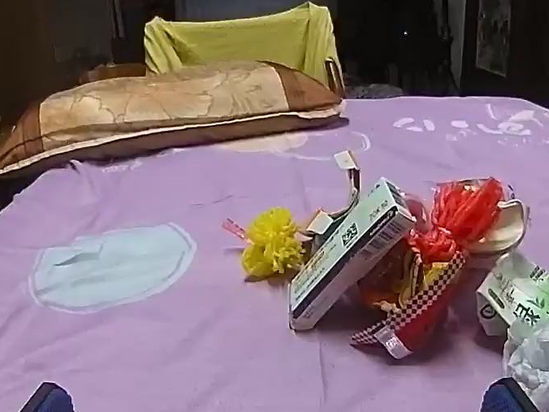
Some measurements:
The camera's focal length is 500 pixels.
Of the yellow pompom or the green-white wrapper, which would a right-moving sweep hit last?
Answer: the green-white wrapper
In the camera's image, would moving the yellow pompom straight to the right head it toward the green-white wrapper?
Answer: yes
